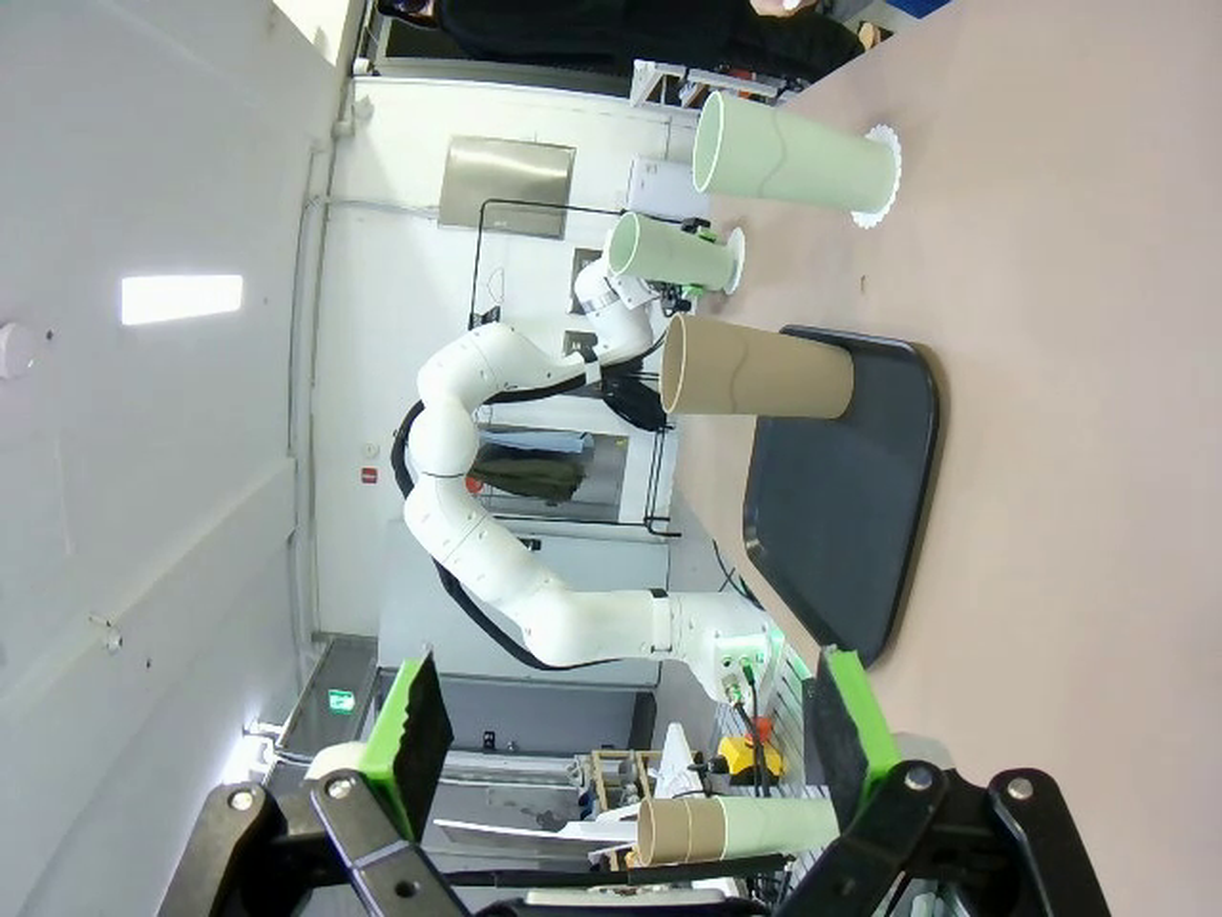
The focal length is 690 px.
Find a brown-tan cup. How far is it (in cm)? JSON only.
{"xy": [722, 367], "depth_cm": 54.6}
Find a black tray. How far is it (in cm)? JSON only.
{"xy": [833, 505], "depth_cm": 60.1}
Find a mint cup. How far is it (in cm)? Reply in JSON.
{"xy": [757, 151], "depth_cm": 48.2}
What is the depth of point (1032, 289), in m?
0.350
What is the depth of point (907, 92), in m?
0.480
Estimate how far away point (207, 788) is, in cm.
296.0
